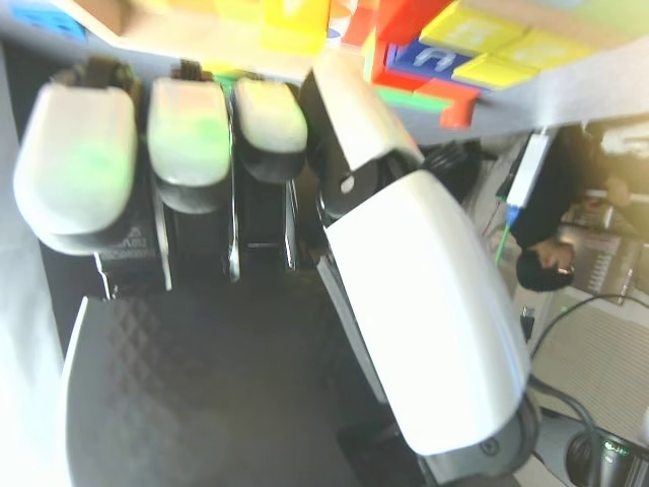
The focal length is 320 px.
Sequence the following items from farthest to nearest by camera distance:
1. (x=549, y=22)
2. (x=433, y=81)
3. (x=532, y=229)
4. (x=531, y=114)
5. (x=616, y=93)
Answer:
(x=532, y=229) > (x=531, y=114) > (x=616, y=93) > (x=433, y=81) > (x=549, y=22)

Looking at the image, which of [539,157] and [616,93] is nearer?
[616,93]

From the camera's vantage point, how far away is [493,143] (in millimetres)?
1089

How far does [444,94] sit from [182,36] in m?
0.173

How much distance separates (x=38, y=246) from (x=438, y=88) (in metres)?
0.446

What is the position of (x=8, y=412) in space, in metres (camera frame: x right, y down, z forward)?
(-0.367, 0.182, 0.346)

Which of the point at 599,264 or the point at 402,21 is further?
the point at 599,264

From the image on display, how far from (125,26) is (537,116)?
381mm

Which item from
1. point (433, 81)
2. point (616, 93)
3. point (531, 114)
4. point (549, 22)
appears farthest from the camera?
point (531, 114)

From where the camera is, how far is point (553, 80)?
0.241 meters

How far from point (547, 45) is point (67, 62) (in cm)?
49.8

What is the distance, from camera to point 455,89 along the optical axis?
183 mm

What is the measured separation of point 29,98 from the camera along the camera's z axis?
0.354m

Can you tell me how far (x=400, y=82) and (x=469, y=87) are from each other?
0.040 m

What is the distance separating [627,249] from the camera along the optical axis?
4.854ft

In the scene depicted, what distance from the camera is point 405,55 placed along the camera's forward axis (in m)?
0.149

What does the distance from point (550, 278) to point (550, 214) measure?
275mm

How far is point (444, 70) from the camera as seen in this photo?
159mm

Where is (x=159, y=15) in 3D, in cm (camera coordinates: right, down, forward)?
(-10.9, -15.4, 19.9)

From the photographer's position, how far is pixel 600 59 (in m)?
0.195

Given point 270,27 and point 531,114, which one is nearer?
point 270,27

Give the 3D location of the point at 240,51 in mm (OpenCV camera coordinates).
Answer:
(-58, -135, 209)

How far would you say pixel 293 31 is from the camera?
12.9 centimetres
